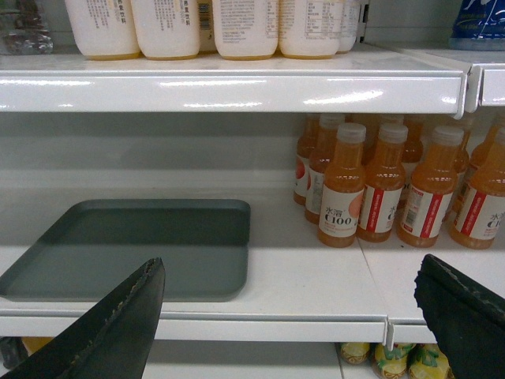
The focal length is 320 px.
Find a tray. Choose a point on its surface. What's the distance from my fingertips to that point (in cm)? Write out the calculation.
Where the fingertips would meet: at (286, 266), depth ≈ 10.1 cm
Tray: at (46, 270), depth ≈ 47.2 cm
Ahead = object depth - fingertip depth = 47.2 - 10.1 = 37.1 cm
Right of the fingertips ≈ -32.8 cm
Down from the fingertips ≈ 9.1 cm
Total distance = sqrt(ahead^2 + right^2 + down^2) = sqrt(37.1^2 + (-32.8)^2 + 9.1^2) = 50.3 cm
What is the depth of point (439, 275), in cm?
8.9
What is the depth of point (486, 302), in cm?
7.8
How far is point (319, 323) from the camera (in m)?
0.40
